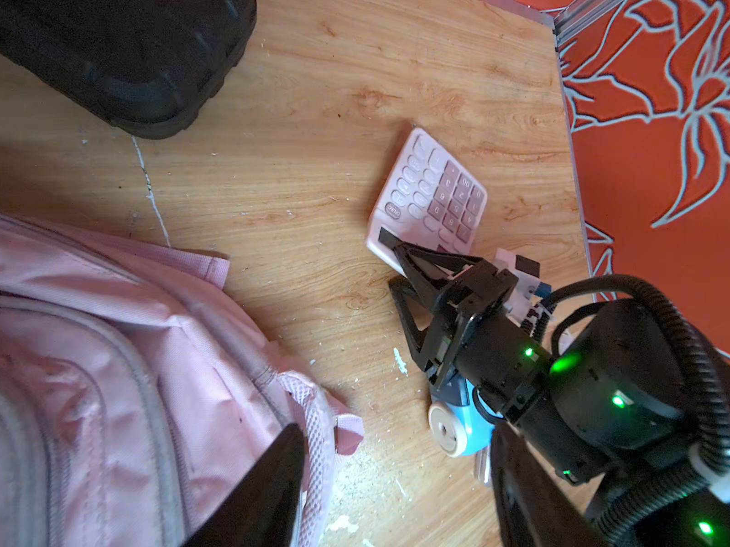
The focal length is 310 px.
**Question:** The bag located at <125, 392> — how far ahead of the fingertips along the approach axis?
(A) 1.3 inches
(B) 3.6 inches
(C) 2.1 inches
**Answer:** (C)

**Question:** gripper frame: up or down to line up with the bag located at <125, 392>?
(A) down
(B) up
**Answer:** (A)

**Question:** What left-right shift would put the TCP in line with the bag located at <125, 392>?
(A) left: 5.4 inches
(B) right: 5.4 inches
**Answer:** (A)

